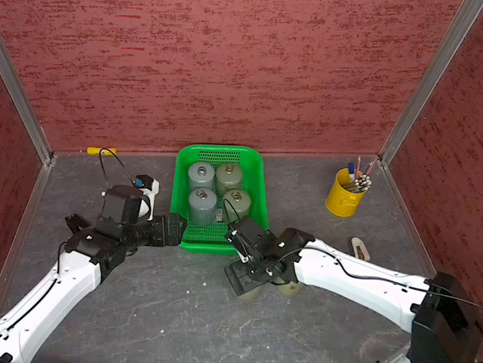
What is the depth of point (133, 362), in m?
0.82
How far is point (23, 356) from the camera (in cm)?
43.3
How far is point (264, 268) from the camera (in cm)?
61.0
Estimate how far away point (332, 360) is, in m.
0.82
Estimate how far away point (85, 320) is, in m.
0.87
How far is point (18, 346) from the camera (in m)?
0.43
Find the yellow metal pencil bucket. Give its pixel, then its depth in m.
(341, 201), 1.018 m
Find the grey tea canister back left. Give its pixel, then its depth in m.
(201, 174), 1.059 m
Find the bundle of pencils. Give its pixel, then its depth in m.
(359, 182), 0.941 m
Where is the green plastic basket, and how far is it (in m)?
(250, 159), 1.111 m
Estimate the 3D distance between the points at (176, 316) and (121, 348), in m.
0.15
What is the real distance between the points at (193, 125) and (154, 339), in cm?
65.9
